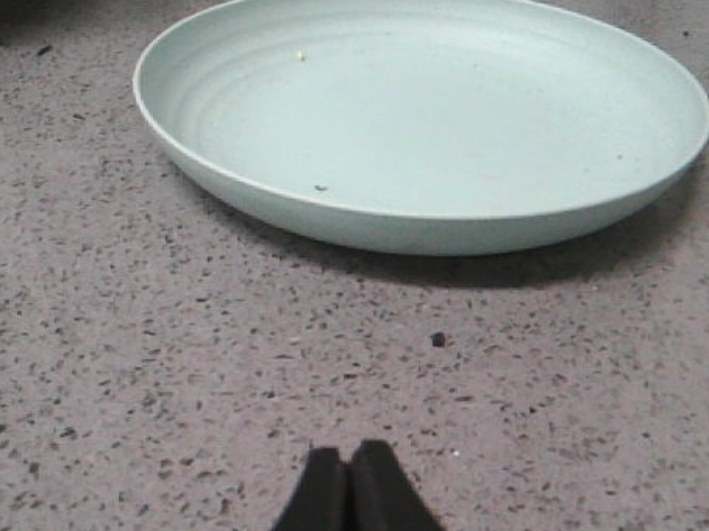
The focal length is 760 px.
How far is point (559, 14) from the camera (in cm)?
33.7
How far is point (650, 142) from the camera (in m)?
0.282
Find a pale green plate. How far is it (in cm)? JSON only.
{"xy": [402, 119], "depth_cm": 30.1}
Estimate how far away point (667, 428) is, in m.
0.184
